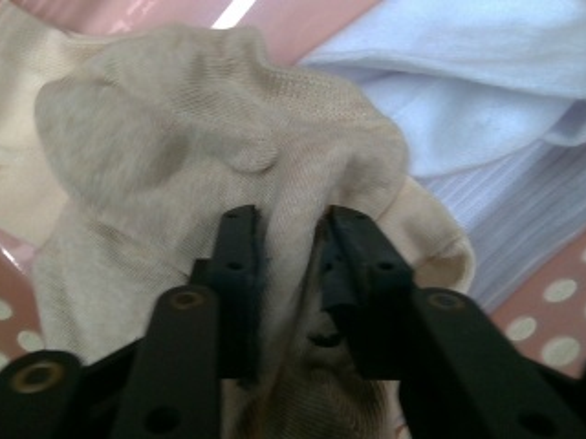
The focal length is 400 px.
[INFO] spatial distance the pale blue cloth @ (502, 101) to the point at (249, 37): 0.068 m.
[INFO] the beige sock @ (173, 156) range from camera: 0.100 m.
[INFO] camera-nearest of the point at (409, 299) and the point at (566, 79): The point at (409, 299).
